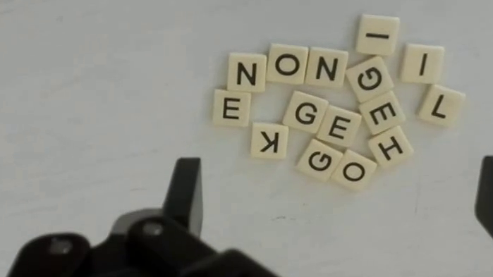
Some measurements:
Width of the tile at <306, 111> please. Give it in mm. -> 19 mm
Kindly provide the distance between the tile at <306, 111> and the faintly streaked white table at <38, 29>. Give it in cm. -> 13.8 cm
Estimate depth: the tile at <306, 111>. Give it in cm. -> 26.2 cm
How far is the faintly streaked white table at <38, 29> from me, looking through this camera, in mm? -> 253 mm
